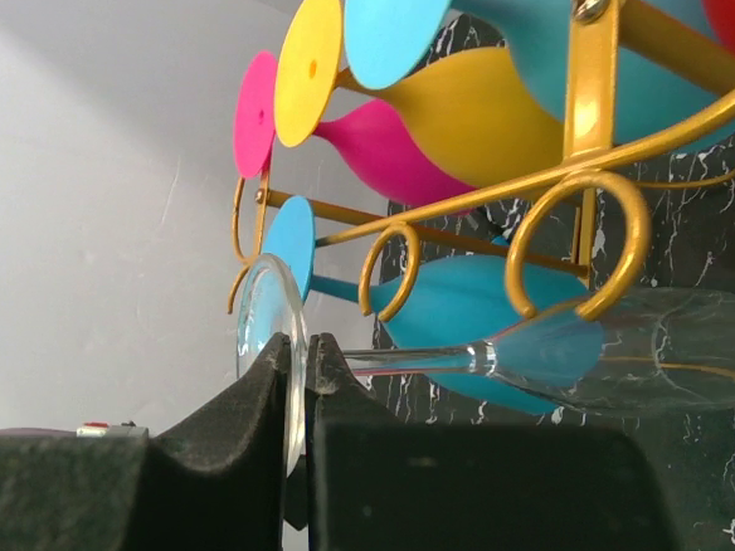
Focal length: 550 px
Looking through the camera, point (120, 269) is about 69.3 cm away.
Point (213, 259) is at a depth of 75.1 cm.
Between point (6, 384) and point (181, 445), the more distant from the lens is point (6, 384).
From the lens, point (327, 20) is about 24.5 cm away.
As for point (9, 115) and point (697, 268), the farther away is point (9, 115).
